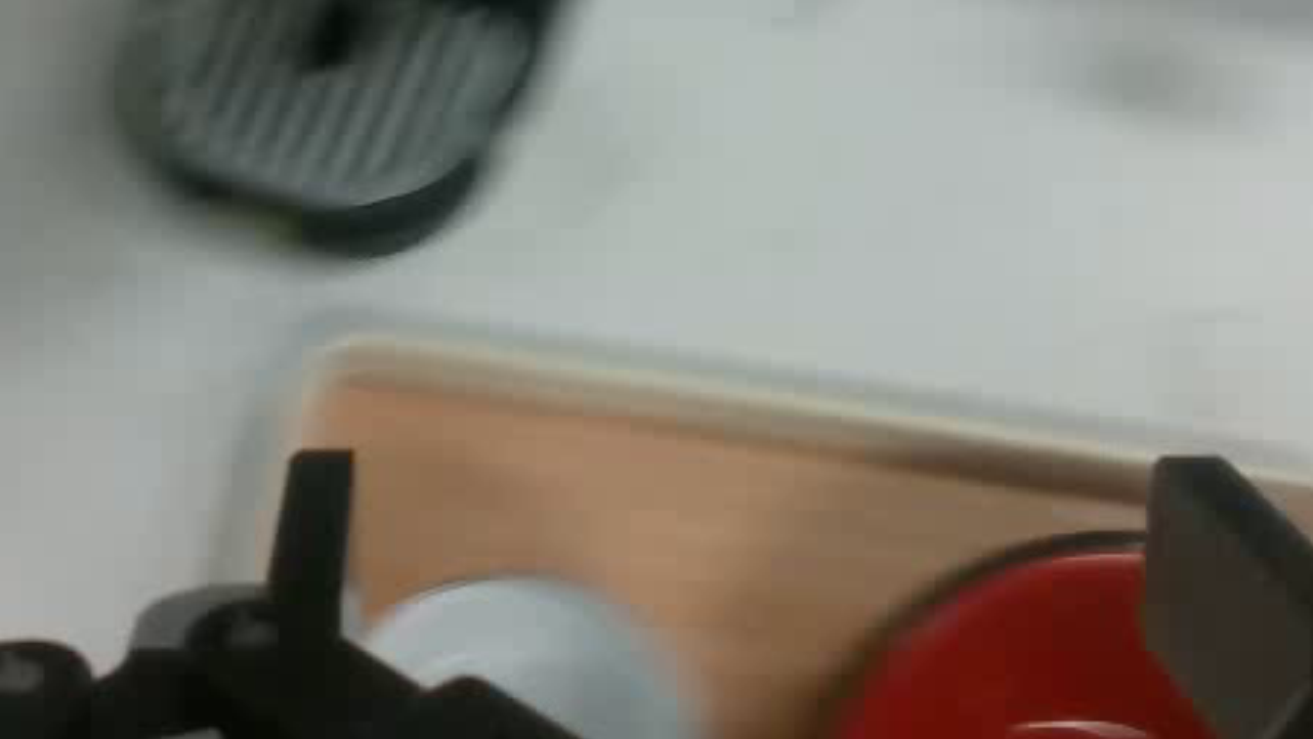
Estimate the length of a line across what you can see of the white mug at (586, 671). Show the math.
Real size ≈ 7.9 cm
Edge pixels: (411, 599), (698, 717)
Size in the image = √((698 − 411)² + (717 − 599)²) = 310 px
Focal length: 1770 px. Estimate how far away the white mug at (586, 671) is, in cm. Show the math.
Depth = focal length × real size / size in the image = 1770 × 7.9 / 310 = 45.1 cm
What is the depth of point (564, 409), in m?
0.496
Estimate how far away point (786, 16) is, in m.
0.538
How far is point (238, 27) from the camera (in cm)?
52.4
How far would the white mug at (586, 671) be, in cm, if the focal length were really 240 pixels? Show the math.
Depth = focal length × real size / size in the image = 240 × 7.9 / 310 = 6.1 cm
